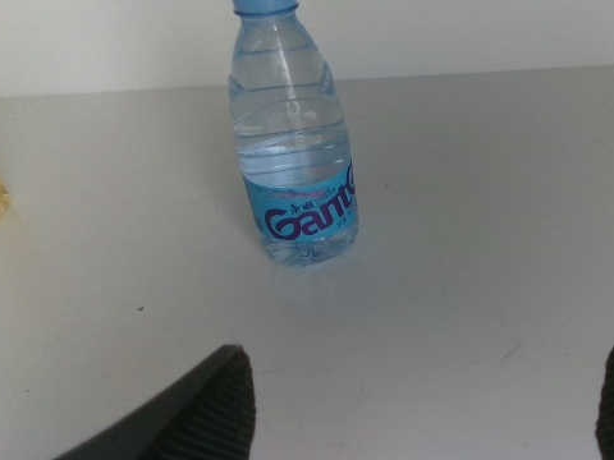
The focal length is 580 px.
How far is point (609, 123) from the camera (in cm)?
51.1
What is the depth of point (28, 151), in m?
0.535
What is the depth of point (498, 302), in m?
0.328
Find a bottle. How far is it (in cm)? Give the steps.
Position in the image: (285, 107)
Edge pixels: (236, 140), (343, 118)
Span in the image = sqrt((343 - 236)^2 + (140 - 118)^2) = 109 px
True span ≈ 6.2 cm
Distance from the camera = focal length * true span / span in the image = 580 * 6.2 / 109 = 33.0 cm
